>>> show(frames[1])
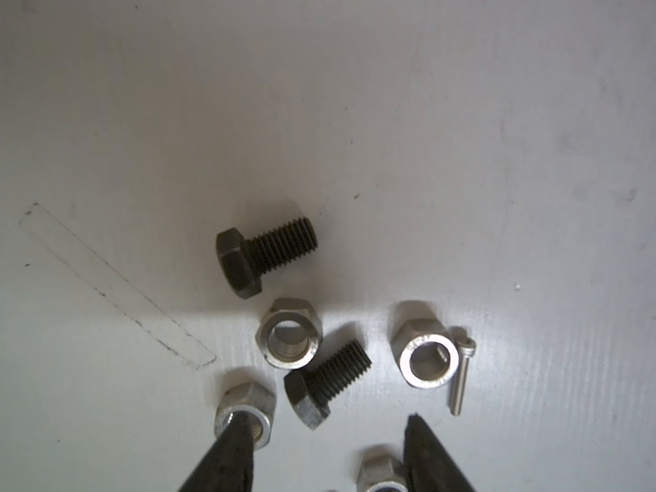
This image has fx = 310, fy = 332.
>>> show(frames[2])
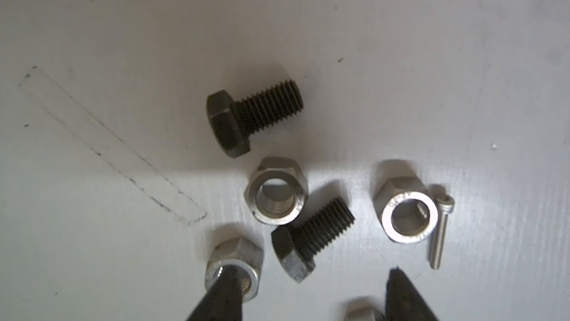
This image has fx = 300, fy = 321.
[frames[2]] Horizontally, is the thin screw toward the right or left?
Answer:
Right
